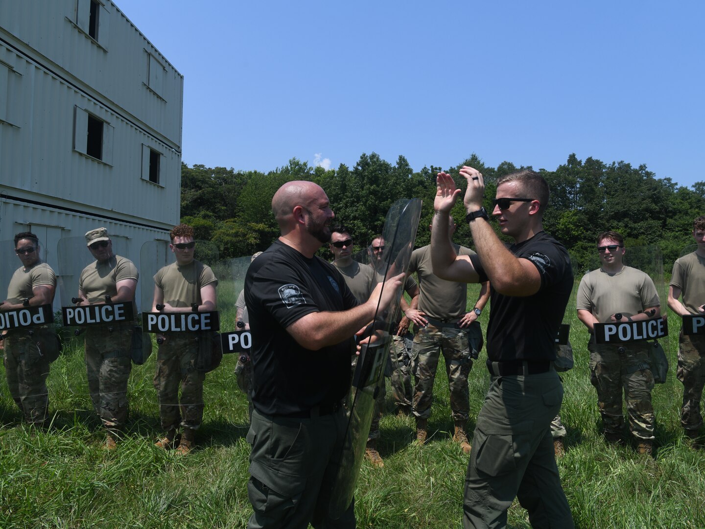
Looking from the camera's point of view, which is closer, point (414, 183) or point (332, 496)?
point (332, 496)

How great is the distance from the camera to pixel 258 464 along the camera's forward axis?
228 cm

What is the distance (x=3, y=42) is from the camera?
9.26 meters

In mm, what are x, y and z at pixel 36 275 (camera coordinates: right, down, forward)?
(-3236, 108, 5297)

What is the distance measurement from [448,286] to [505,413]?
279cm

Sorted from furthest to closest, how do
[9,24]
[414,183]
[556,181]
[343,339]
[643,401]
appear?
[556,181]
[414,183]
[9,24]
[643,401]
[343,339]

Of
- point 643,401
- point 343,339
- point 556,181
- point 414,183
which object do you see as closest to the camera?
point 343,339

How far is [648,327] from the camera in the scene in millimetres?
4569

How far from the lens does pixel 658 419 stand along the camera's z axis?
16.2 ft

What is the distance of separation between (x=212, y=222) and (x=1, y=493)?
188 feet

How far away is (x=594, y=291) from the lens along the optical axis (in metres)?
4.88

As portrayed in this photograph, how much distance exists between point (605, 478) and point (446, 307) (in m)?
2.02

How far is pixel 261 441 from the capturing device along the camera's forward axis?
2.28m

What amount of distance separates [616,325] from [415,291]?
2136 mm

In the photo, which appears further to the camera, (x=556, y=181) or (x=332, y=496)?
(x=556, y=181)

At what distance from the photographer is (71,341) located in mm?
5129

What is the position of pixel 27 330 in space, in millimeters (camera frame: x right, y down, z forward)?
(-3309, 671, 5270)

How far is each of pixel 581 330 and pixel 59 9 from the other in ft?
40.1

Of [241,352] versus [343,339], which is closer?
[343,339]

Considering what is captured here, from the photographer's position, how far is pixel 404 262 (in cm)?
232

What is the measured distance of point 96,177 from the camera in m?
12.3

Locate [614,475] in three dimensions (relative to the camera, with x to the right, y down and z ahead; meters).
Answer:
(2.00, 1.61, 3.91)

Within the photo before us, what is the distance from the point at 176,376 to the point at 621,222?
6110 centimetres
